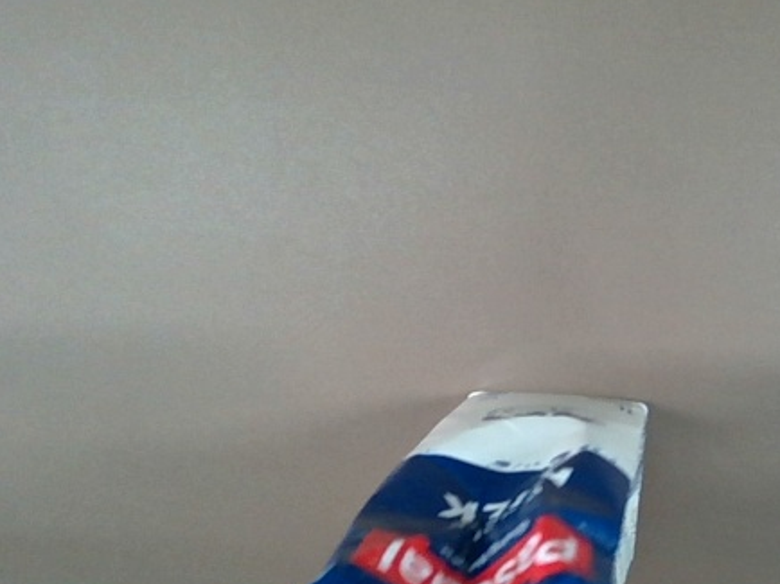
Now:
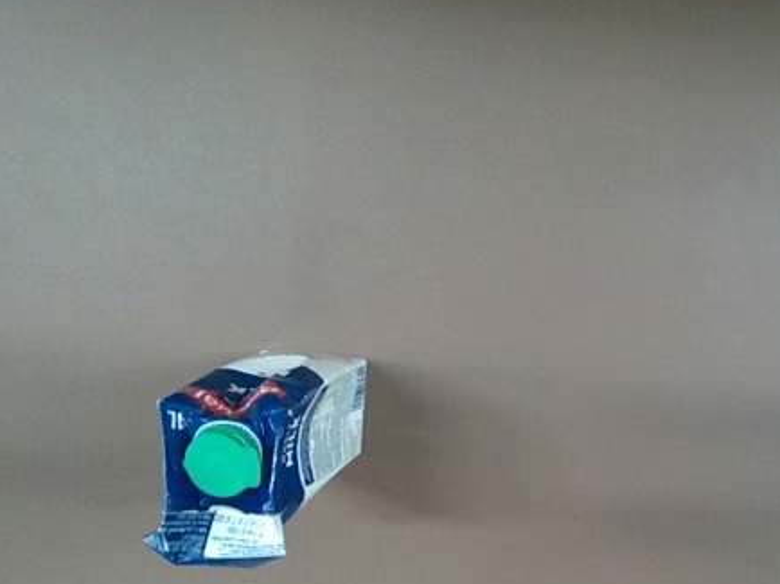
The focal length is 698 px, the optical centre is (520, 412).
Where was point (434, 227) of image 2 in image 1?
[776, 177]
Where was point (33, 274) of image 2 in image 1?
[112, 279]
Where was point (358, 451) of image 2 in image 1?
[630, 558]
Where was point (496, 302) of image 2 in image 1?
out of view
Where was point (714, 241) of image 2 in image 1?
out of view
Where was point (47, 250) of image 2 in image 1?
[134, 241]
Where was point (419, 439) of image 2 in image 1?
[729, 535]
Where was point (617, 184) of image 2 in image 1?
out of view
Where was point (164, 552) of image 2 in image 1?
out of view
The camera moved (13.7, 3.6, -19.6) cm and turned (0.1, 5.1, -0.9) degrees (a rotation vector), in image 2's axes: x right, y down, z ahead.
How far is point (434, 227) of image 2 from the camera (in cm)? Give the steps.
Match in image 1: (776, 177)
Lens distortion: small
Without the rotation = (776, 177) rotated by (-0.1, -5.1, 0.9) degrees = (711, 188)
Disparity in x = 711 - 434 = 277 px
Pixels from centre = 711 - 520 = 191 px
Depth = (focal length * move right - pixels from centre * move ahead) / disparity = (698 * 13.7 - 191 * (-19.6)) / 277 = (9562.6 - (-3743.6)) / 277 = 13306.2 / 277 = 48.0 cm
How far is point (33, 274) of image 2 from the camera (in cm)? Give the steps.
Match in image 1: (112, 279)
Lens distortion: small
Without the rotation = (112, 279) rotated by (-0.1, -5.1, 0.9) degrees = (26, 265)
Disparity in y = 265 - 274 = -9 px, too small to triangulate
Depth by eye ≈ 47.1 cm
